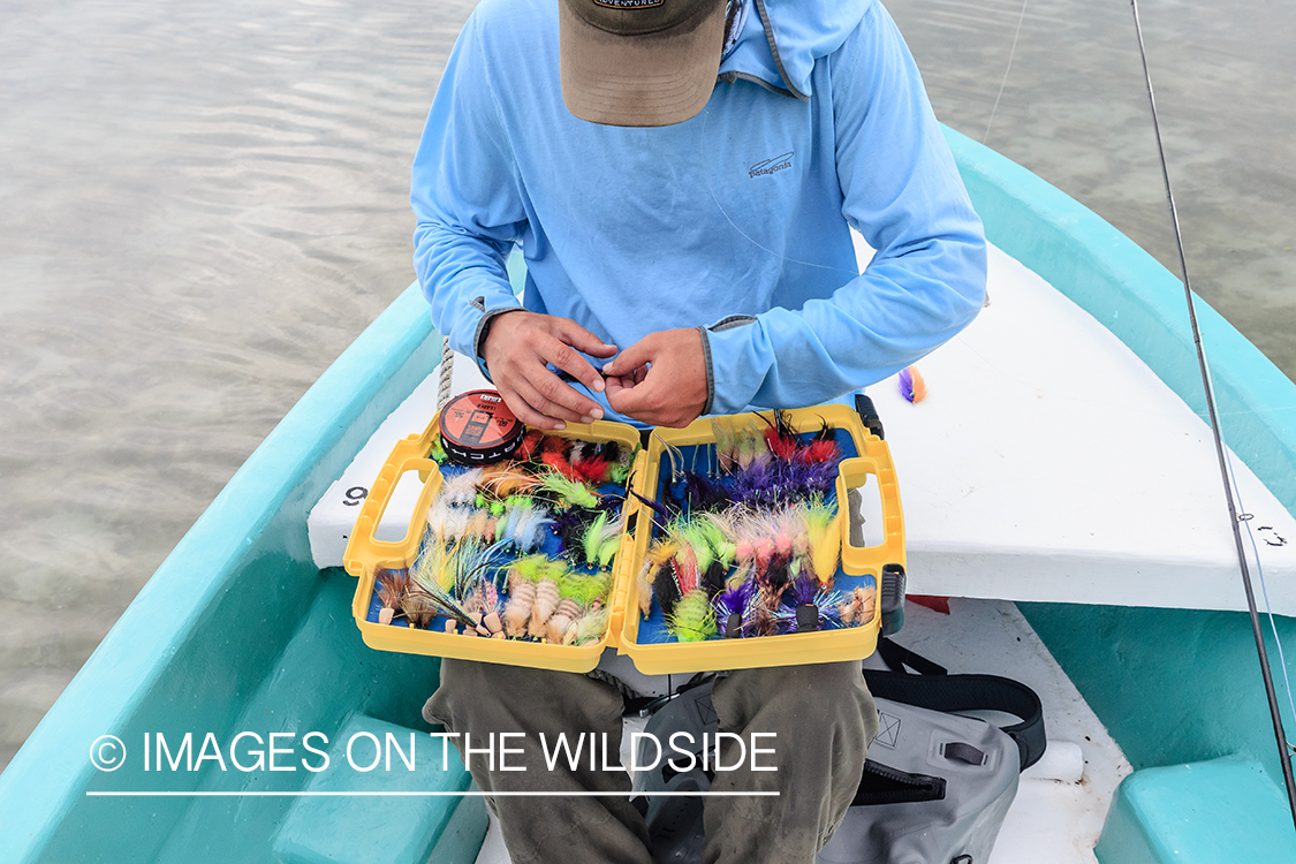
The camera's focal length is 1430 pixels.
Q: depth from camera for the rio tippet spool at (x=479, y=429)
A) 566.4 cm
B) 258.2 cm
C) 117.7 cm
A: C
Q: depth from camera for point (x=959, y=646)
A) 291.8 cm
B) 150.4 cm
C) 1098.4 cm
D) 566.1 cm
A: B
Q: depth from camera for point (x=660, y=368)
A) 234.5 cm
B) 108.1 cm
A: B
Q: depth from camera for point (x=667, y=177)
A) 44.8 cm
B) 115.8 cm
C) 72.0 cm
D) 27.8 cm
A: B
